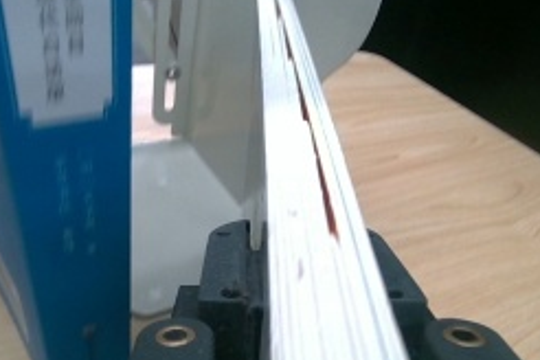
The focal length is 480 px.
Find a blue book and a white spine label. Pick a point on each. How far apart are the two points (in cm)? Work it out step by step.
Blue book: pixel (3, 42), depth ≈ 8.4 cm
White spine label: pixel (55, 1), depth ≈ 8.4 cm
Offset in the image plane ≈ 1.2 cm
Depth offset = 8.4 - 8.4 = 0.0 cm
Total distance = √(offset in the image plane² + depth offset²) = √(1.2² + 0.0²) = 1.2 cm
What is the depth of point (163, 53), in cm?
28.5
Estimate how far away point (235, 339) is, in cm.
7.9
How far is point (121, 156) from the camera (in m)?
0.113
